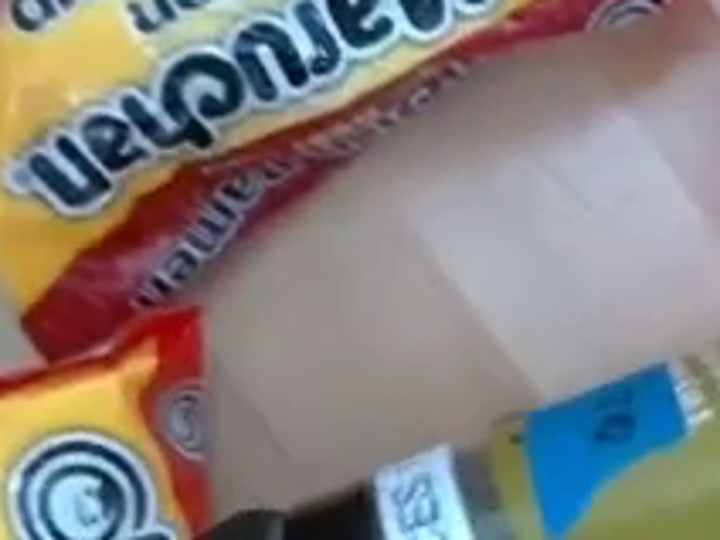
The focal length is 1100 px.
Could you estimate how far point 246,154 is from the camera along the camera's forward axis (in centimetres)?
18.8

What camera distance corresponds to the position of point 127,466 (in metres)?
0.175

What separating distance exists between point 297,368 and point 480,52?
0.068 metres

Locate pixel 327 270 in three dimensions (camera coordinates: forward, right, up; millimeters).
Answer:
(209, -6, 0)

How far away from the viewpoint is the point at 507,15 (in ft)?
0.559

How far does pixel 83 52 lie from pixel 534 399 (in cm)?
9.7

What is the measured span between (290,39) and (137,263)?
0.049 meters

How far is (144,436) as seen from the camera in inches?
6.91

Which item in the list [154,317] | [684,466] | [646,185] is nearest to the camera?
[684,466]

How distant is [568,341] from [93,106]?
0.091 metres

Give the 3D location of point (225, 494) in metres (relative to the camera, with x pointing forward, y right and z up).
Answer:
(0.207, -0.025, -0.042)

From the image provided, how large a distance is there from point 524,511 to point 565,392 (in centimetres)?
4.5

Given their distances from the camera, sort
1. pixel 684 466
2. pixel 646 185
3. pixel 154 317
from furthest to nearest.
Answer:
1. pixel 646 185
2. pixel 154 317
3. pixel 684 466

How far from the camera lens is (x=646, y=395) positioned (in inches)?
6.48

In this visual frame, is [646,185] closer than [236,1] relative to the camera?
No

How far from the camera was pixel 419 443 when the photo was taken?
0.666 feet

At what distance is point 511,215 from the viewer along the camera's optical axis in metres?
0.205

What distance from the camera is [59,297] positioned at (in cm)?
19.1

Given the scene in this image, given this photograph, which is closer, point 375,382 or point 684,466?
point 684,466

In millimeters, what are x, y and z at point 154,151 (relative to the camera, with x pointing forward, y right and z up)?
(182, -33, 19)

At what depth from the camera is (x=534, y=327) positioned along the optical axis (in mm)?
202

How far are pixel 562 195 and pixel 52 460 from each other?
0.100 meters

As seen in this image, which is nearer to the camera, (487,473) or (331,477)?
(487,473)
